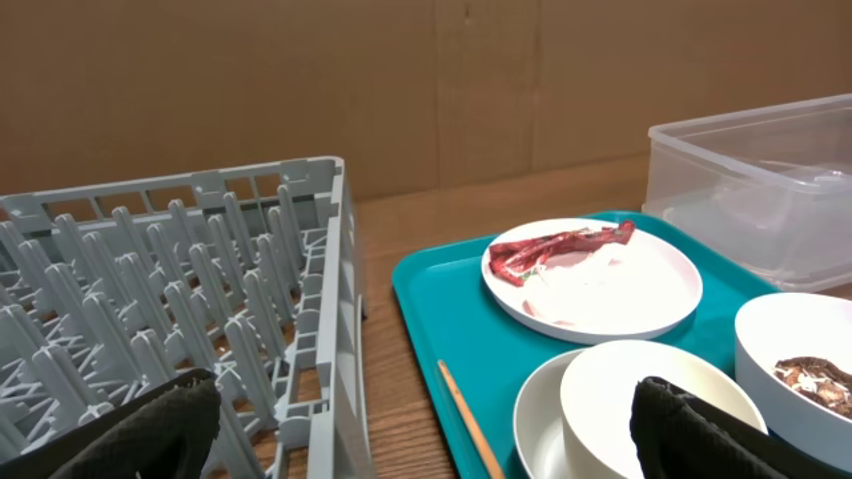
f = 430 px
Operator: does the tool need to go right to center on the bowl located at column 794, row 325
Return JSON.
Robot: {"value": true}
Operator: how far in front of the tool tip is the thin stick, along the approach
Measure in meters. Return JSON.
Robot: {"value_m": 0.109}
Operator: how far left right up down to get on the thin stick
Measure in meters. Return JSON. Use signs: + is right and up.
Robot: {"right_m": 0.035, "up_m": -0.156}
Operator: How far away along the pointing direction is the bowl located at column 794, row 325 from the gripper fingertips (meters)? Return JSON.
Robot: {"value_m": 0.167}
